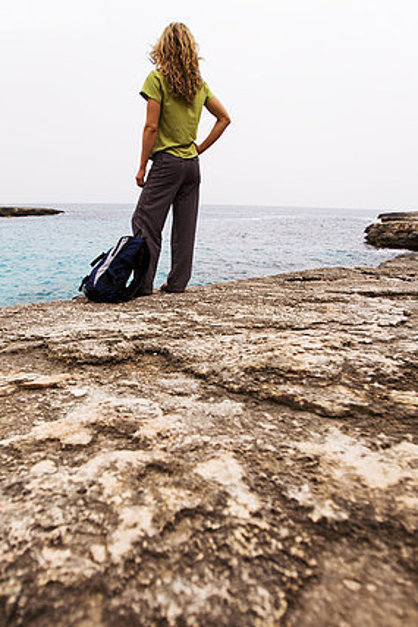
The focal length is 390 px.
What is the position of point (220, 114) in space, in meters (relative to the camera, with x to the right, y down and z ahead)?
(0.09, -1.72, 3.66)

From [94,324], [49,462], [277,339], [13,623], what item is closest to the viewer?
[13,623]

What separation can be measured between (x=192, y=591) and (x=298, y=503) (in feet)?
0.96

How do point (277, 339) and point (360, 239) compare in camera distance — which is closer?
point (277, 339)

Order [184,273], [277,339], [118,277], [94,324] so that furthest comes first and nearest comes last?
[184,273] > [118,277] > [94,324] > [277,339]

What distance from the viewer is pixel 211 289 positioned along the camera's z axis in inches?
145

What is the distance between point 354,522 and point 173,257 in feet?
10.2

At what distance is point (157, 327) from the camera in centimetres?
204

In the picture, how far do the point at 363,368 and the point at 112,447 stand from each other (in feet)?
2.94

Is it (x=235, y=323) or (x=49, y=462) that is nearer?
(x=49, y=462)

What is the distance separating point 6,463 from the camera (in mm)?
871

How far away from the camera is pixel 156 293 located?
3.46m

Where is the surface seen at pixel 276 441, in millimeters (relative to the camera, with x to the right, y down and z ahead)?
(175, 336, 987)

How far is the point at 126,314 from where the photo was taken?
2466 millimetres

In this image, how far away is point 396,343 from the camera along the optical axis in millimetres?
1636

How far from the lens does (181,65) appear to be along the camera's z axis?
127 inches

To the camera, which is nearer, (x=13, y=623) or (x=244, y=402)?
(x=13, y=623)

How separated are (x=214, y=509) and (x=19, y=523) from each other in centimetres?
39

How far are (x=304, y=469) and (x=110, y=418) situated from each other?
21.8 inches

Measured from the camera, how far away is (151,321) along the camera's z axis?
2.20 m

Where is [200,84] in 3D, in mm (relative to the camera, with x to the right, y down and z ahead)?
(-88, -1847, 3420)

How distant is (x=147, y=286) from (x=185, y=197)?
2.95 feet

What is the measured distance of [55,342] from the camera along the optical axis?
1768 millimetres
